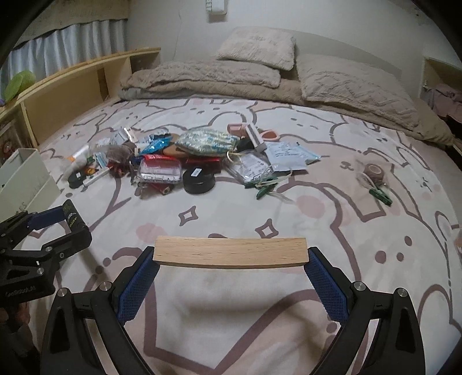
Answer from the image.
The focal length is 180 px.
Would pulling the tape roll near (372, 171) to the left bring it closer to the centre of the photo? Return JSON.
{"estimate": "yes"}
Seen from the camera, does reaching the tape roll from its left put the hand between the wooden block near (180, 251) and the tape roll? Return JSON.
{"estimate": "yes"}
